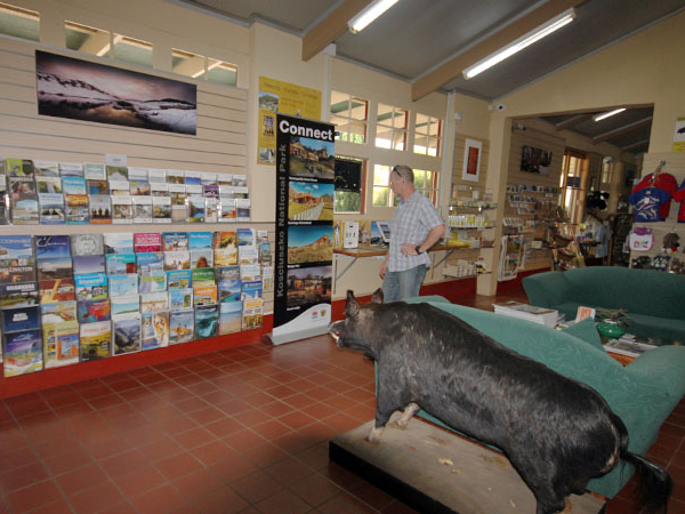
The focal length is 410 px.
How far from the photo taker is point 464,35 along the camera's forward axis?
5.49 metres

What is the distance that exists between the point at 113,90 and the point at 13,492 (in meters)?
3.16

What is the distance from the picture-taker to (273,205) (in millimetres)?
4816

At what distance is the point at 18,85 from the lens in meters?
3.12

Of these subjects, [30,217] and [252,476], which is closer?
[252,476]

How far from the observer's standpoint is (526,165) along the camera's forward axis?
879 centimetres

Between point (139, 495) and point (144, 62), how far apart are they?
3612mm

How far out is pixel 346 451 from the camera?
2.46m

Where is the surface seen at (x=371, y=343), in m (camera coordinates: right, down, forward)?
(0.15, 0.46, 2.20)

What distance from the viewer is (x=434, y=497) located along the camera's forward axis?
2035 mm

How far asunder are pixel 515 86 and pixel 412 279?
17.1ft

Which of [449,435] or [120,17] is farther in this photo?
[120,17]

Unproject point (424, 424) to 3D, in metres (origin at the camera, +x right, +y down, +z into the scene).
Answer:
(0.52, 1.08, 2.68)

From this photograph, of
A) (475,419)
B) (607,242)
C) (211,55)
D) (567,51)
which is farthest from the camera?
(607,242)

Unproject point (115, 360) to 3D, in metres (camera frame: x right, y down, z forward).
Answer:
(-2.16, 0.98, 3.76)

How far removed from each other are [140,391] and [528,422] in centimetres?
309

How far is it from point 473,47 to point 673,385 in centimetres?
500

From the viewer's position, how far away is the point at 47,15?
318cm

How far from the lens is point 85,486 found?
90.2 inches

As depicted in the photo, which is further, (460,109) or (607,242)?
(607,242)

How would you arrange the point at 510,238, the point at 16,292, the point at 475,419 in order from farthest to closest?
the point at 510,238 > the point at 16,292 > the point at 475,419

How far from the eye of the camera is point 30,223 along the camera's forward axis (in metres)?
3.24

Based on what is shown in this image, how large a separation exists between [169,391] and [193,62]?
10.6 ft
